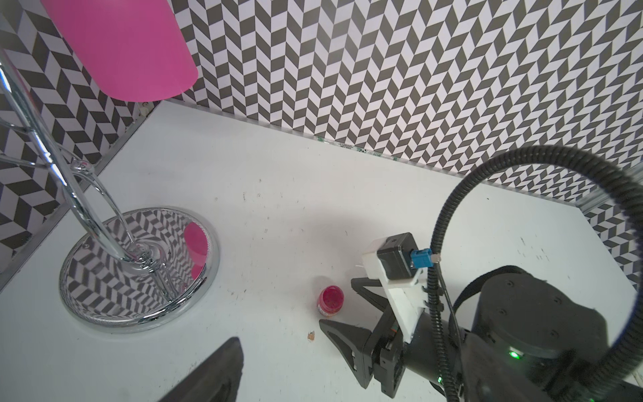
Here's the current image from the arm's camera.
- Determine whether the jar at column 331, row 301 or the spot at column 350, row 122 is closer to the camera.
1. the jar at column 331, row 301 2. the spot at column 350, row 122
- 1.
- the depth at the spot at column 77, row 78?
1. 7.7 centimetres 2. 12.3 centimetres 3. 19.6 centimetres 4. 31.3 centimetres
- 4.
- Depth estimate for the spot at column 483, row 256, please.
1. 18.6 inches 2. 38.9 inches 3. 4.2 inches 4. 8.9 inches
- 1.
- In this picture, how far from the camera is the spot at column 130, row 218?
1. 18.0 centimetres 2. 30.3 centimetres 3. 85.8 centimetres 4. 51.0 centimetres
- 2.
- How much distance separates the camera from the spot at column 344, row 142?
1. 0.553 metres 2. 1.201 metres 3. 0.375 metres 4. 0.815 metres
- 1.
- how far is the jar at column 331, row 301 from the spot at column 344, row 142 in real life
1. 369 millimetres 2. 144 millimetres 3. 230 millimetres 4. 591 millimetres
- 1.
